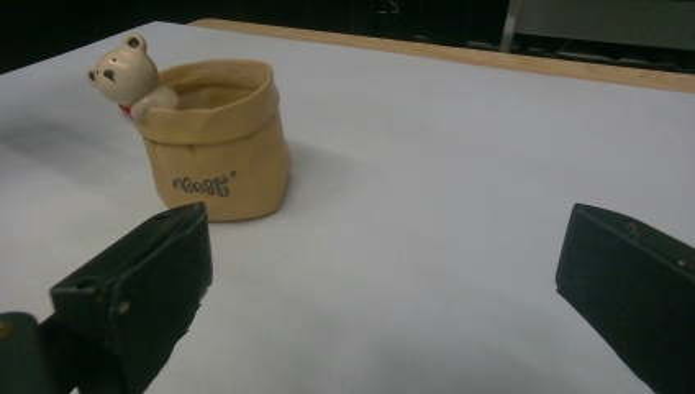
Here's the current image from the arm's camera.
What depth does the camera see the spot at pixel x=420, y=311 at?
about 16.8 cm
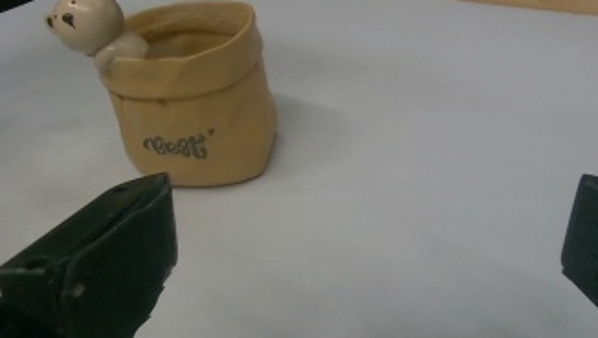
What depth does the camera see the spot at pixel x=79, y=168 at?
about 25.3 cm
